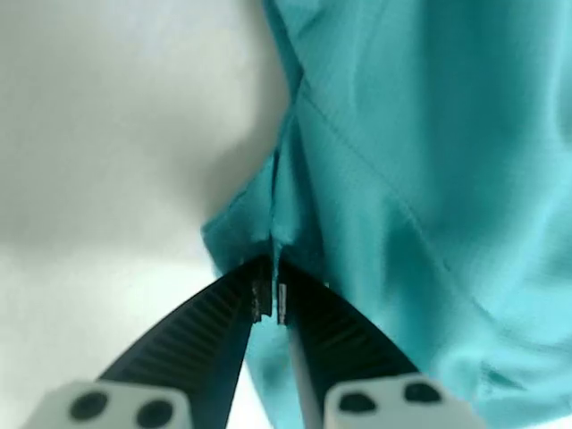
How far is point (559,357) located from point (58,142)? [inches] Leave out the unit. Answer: 6.7
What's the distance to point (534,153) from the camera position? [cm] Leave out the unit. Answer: 10.2
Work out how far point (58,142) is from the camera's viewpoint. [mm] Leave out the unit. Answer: 113
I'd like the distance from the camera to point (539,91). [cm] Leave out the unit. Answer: 9.6
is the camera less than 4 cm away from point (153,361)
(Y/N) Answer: N.
